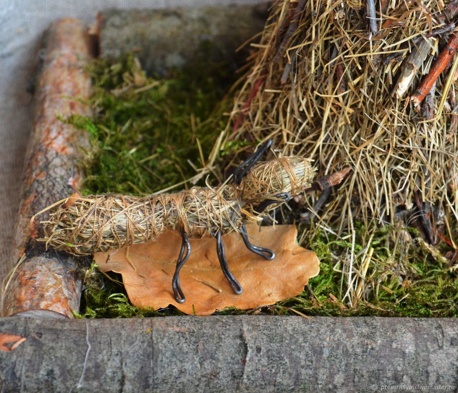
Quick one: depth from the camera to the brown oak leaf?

~233 millimetres

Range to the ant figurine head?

~219 millimetres

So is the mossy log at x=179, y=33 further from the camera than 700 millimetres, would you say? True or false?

false

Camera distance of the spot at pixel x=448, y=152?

~238 millimetres

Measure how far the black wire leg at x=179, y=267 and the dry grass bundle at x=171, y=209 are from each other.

~20 millimetres

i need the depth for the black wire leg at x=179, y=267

~221 millimetres

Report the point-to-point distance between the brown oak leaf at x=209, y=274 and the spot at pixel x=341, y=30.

~97 millimetres

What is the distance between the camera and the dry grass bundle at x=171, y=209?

~220 millimetres

